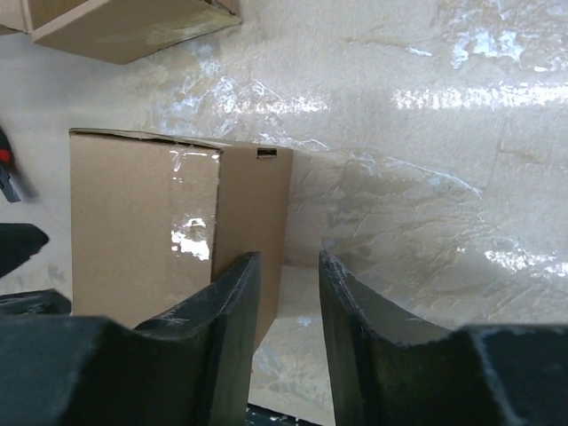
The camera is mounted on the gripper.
is pixel (90, 272) behind pixel (271, 66) depth-wise
Write 1 for yes and 0 for no.
0

is pixel (161, 273) behind pixel (206, 82) depth-wise
Write 1 for yes and 0 for no.
0

is pixel (554, 232) behind pixel (69, 268) depth-wise
Write 1 for yes and 0 for no.
0

I need to know: is pixel (423, 14) over 30 cm from the camera? Write 1 for yes and 0 for no.
0

Determine the distance from pixel (554, 232) to pixel (206, 82). Measure in centimeters.
My estimate is 21.0 cm.

Work out how far pixel (69, 268) is from pixel (90, 272). Measure in centimeters.
About 19.2 cm apart.

